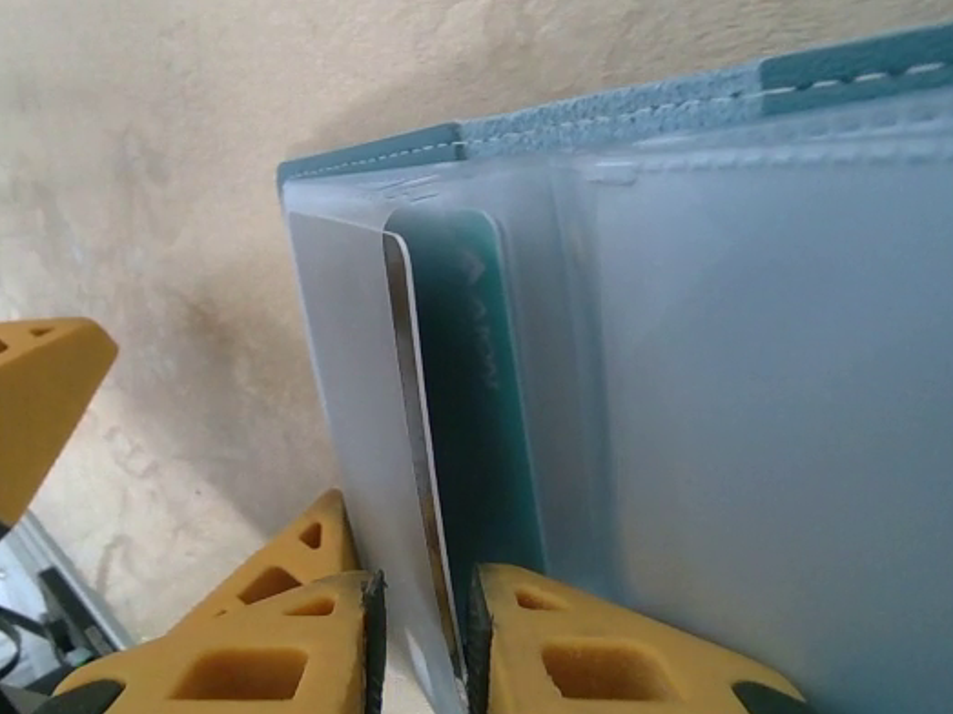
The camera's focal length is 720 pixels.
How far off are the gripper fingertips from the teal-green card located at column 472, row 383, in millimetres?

About 30mm

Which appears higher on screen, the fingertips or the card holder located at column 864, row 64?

The card holder located at column 864, row 64

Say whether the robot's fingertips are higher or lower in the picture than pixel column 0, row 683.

Higher

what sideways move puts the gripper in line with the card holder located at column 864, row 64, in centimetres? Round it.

Right: 4cm

